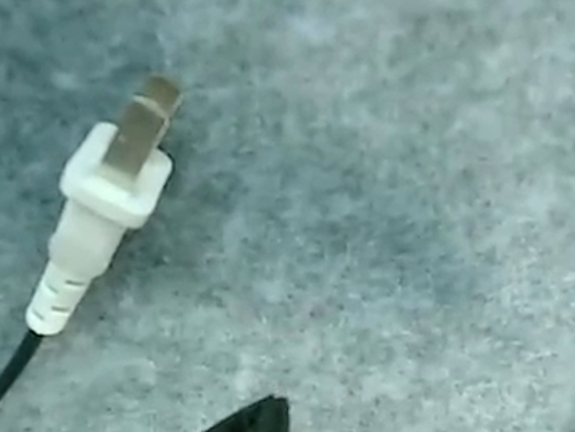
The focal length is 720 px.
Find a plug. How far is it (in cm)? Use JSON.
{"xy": [118, 173], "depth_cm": 11.4}
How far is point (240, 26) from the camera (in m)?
0.120
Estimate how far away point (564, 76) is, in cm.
12.3
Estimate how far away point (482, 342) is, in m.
0.145
